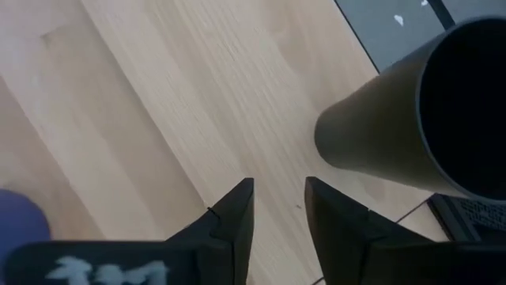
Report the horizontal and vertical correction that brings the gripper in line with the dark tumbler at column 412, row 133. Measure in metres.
Right 0.051m, up 0.024m.
